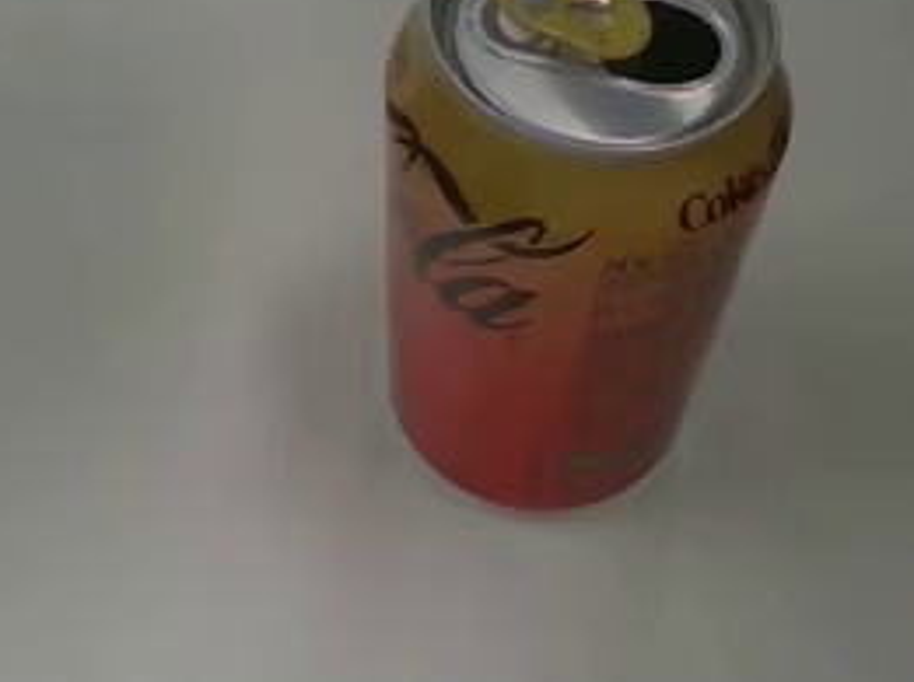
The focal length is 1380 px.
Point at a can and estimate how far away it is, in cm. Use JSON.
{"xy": [579, 145], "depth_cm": 20.0}
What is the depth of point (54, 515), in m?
0.292
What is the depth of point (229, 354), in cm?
31.5
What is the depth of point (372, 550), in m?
0.290
